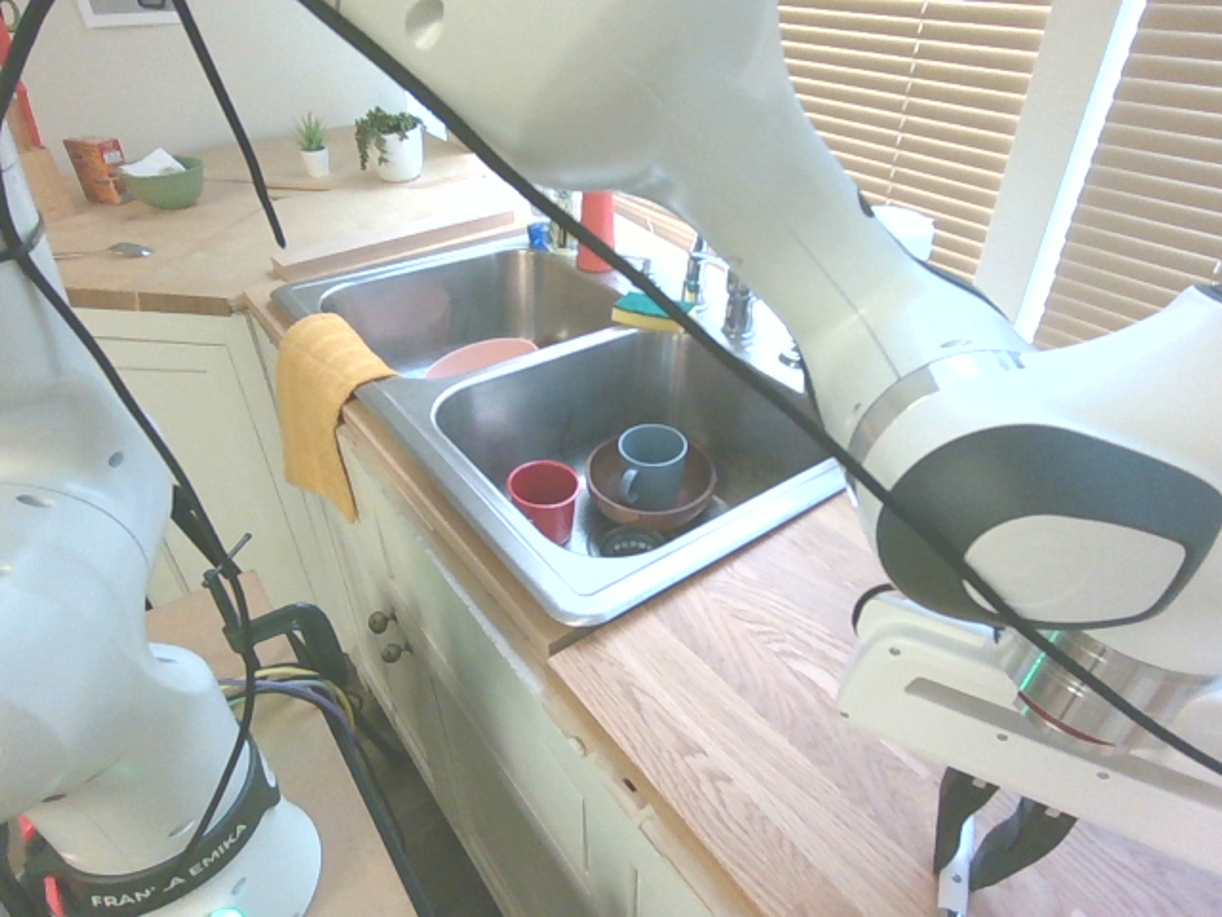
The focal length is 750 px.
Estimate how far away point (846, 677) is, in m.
0.39
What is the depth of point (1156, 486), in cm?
24.0
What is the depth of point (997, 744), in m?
0.37
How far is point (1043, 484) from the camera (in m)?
0.24
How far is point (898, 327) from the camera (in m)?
0.32
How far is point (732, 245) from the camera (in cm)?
32.0
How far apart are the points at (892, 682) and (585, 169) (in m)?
0.29
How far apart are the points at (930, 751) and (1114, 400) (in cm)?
22.0
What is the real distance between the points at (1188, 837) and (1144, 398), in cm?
23.6
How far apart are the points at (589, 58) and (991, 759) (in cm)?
36.6
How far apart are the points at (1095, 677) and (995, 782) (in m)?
0.11
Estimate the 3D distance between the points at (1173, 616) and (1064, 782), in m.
0.13
